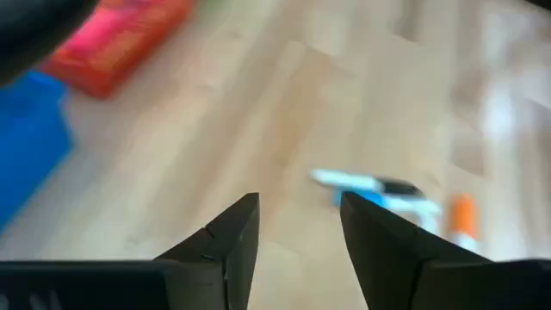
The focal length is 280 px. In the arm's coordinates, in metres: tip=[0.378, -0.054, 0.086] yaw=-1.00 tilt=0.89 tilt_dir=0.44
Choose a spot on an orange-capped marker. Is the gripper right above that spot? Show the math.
Orange-capped marker: pixel (463, 207)
Where the gripper would land: (269, 255)
Error right in the image ~ 0.161 m
Error up in the image ~ 0.042 m
Image right, in the arm's axes = (cos(yaw), sin(yaw)) = (cos(-1.00), sin(-1.00)) = (0.540, -0.841)
Image up, in the arm's axes = (-sin(yaw), cos(yaw)) = (0.841, 0.540)
Move = error right * image right + error up * image up = 0.161 * (0.540, -0.841) + 0.042 * (0.841, 0.540) = (0.122, -0.113) m
Goal = tip + move = (0.378, -0.054) + (0.122, -0.113) = (0.500, -0.167) m
Length of the move = sqrt(0.122**2 + (-0.113)**2) = 0.166 m
Lined up (within 0.02 m)? 0.166 >= 0.02, so no
